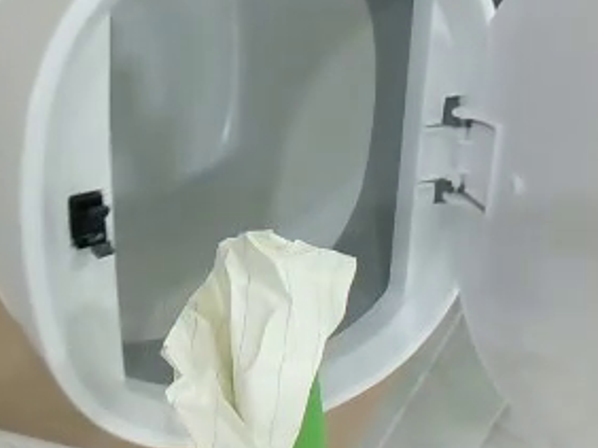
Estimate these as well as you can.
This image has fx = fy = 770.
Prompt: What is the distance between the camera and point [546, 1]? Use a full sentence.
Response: Along the camera's viewing axis, point [546, 1] is 169 mm out.

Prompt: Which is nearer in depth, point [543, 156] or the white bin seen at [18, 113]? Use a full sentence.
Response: Looking at point [543, 156] and the white bin seen at [18, 113], what sits nearer the lens is the white bin seen at [18, 113].

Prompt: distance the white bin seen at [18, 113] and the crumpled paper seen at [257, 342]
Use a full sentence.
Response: The estimated distance from the crumpled paper seen at [257, 342] to the white bin seen at [18, 113] is 63 mm.

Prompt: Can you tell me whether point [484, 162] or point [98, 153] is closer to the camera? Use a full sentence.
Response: Measured from the camera, the closer of point [484, 162] and point [98, 153] is point [98, 153].

